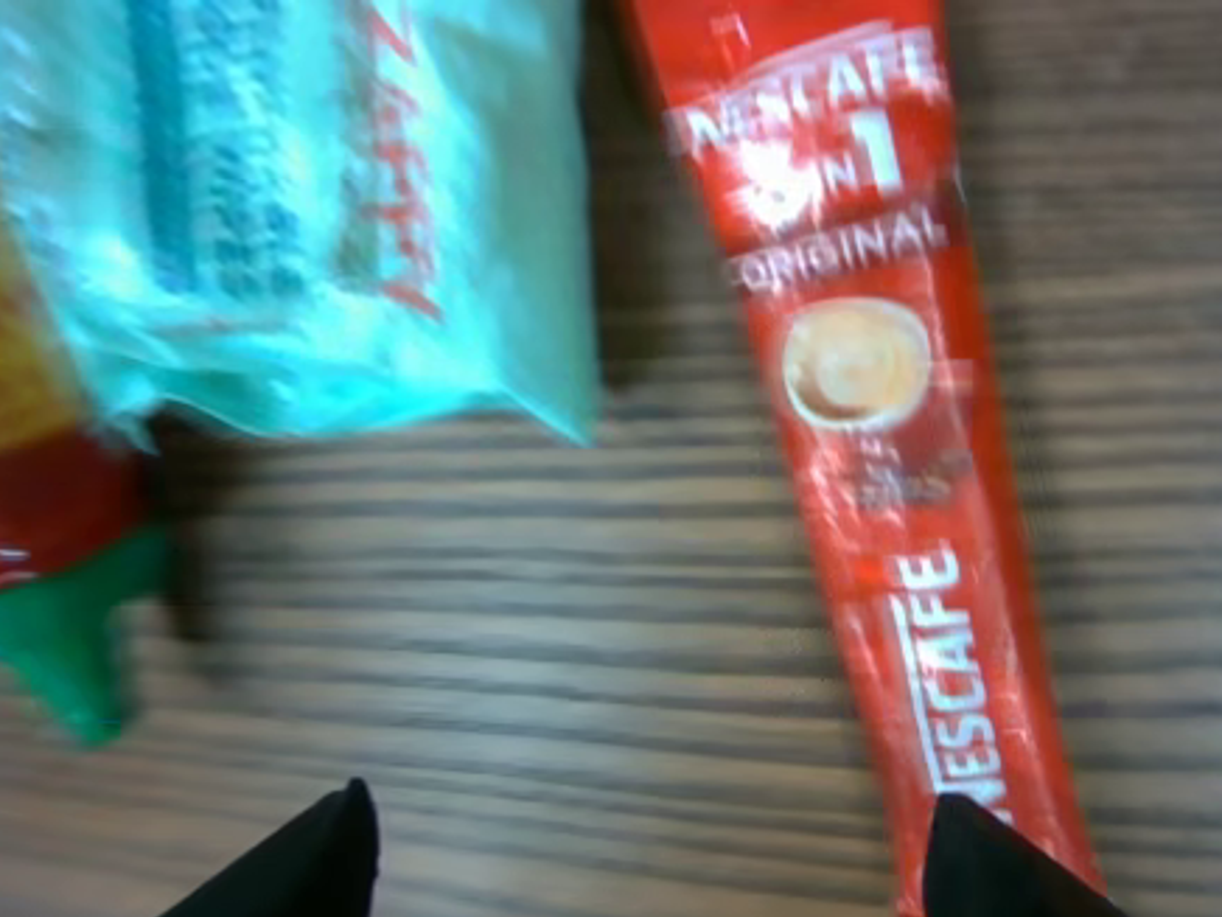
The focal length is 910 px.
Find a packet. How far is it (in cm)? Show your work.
Location: (295, 166)
Edge pixels: (15, 220), (587, 220)
Apparent span = 587 - 15 = 572 px
Actual span: about 6.9 cm
Depth = focal length * actual span / apparent span = 910 * 6.9 / 572 = 11.0 cm
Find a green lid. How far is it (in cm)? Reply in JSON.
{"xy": [32, 626], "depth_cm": 14.1}
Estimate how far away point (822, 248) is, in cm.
10.5
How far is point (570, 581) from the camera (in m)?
0.149
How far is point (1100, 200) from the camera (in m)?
0.108
